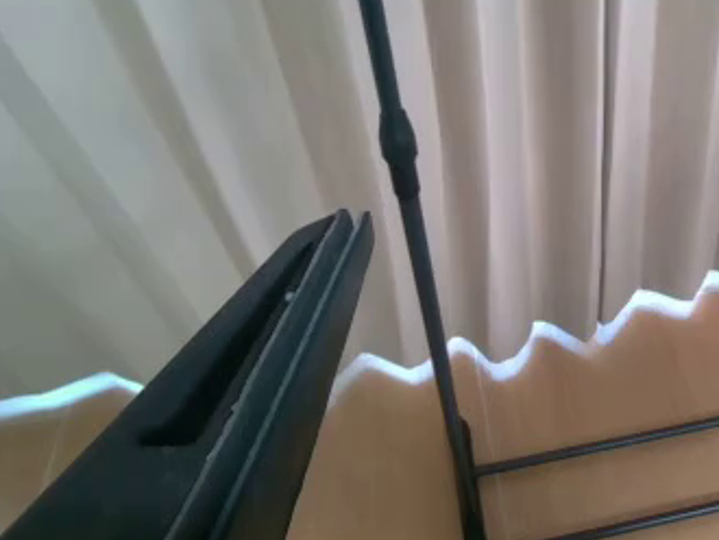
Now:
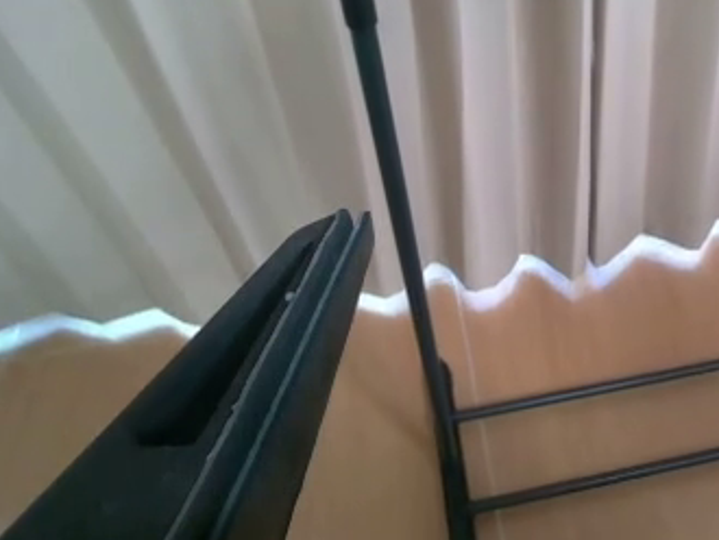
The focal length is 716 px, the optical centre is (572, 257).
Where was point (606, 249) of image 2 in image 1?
[612, 310]
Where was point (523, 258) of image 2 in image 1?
[538, 324]
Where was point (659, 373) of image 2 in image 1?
[658, 431]
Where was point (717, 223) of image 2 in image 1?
[709, 274]
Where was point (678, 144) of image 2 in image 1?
[676, 221]
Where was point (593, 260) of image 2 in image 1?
[601, 321]
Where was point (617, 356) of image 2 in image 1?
[620, 413]
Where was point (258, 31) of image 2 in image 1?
[302, 141]
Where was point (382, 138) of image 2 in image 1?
[422, 274]
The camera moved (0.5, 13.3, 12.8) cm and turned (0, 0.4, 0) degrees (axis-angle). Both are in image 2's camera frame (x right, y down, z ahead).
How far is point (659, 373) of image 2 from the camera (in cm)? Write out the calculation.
Match in image 1: (658, 431)
Lens distortion: small
With the camera's turn undone = (658, 431) rotated by (0, -0.4, 0) degrees = (653, 431)
Parallax in y = 431 - 373 = 58 px
Pixels from centre = 431 - 257 = 174 px
Depth = (focal length * move down - pixels from centre * move ahead) / parallax = (716 * 13.3 - 174 * 12.8) / 58 = (9522.8 - 2227.2) / 58 = 7295.6 / 58 = 125.8 cm
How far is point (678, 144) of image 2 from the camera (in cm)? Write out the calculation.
Match in image 1: (676, 221)
Lens distortion: small
With the camera's turn undone = (676, 221) rotated by (0, -0.4, 0) degrees = (671, 221)
Parallax in y = 221 - 144 = 77 px
Pixels from centre = 221 - 257 = -36 px
Depth = (focal length * move down - pixels from centre * move ahead) / parallax = (716 * 13.3 - (-36) * 12.8) / 77 = (9522.8 - (-460.8)) / 77 = 9983.6 / 77 = 129.7 cm
